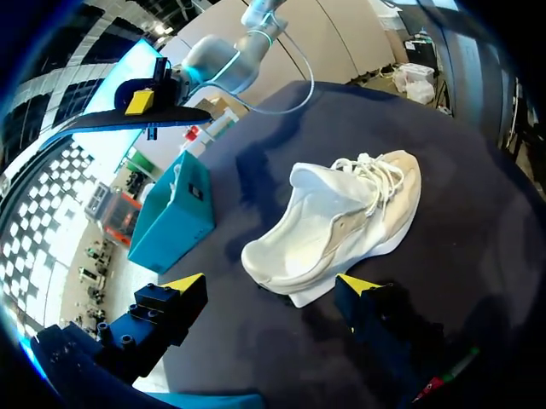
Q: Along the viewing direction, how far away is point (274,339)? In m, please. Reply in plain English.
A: The z-distance from the camera to point (274,339) is 0.227 meters.
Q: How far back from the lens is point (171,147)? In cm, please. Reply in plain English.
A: In camera coordinates, point (171,147) has a depth of 217.5 centimeters.
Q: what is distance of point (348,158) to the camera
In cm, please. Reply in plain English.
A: Measured from the camera, point (348,158) is 33.8 centimeters away.
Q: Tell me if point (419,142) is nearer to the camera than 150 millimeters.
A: No.
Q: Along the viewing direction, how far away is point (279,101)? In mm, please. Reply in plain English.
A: In camera coordinates, point (279,101) has a depth of 741 millimeters.
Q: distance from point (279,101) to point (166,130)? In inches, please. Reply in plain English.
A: In the real scene, point (279,101) and point (166,130) are separated by 78.7 inches, point to point.
